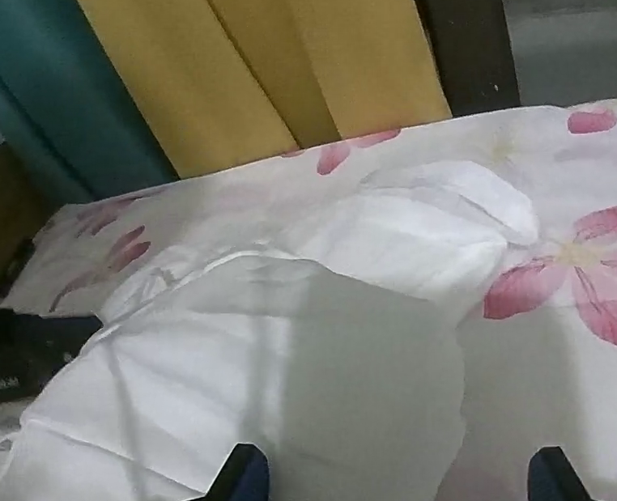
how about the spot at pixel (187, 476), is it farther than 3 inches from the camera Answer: Yes.
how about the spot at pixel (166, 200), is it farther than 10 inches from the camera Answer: Yes.
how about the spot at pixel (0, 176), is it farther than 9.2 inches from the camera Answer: Yes.
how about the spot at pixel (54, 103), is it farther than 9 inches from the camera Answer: Yes.
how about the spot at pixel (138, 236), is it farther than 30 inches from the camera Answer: No.
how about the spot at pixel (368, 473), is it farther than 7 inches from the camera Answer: No.
